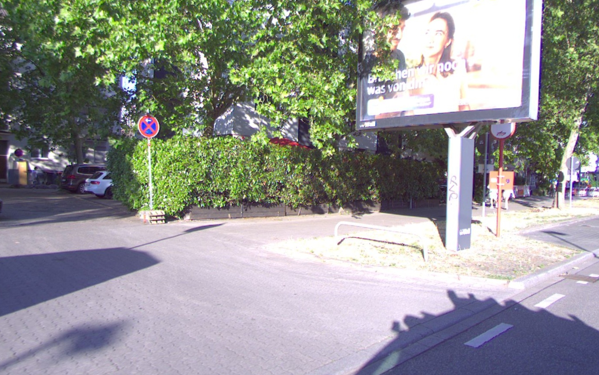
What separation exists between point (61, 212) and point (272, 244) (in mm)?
8986

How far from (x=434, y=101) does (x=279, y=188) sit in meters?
7.90

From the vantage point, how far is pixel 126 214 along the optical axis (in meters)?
13.2

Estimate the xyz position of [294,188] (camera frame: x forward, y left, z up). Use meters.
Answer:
(14.60, 0.18, -0.04)

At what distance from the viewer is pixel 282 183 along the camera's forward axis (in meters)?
14.6

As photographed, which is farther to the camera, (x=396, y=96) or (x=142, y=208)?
(x=142, y=208)

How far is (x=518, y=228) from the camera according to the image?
12365 mm

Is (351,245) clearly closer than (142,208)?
Yes

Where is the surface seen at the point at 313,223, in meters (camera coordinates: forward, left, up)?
(12.86, -0.38, -1.02)

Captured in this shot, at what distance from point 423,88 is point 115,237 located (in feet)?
23.6

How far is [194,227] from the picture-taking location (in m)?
10.4

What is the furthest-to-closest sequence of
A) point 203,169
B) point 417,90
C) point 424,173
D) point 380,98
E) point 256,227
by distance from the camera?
point 424,173 > point 203,169 > point 256,227 > point 380,98 > point 417,90

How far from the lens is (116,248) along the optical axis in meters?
7.49

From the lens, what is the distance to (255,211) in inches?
542

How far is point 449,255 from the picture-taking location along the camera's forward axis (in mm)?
8077

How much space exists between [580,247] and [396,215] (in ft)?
23.5

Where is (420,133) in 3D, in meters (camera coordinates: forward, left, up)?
(16.29, -4.41, 1.92)

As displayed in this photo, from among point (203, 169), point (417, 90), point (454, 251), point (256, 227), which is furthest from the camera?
point (203, 169)

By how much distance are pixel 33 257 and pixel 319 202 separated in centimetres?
1178

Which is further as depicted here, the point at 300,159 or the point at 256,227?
the point at 300,159

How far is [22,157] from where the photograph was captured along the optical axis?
29.9 m

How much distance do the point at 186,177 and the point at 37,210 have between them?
644 cm

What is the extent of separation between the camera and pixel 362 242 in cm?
896
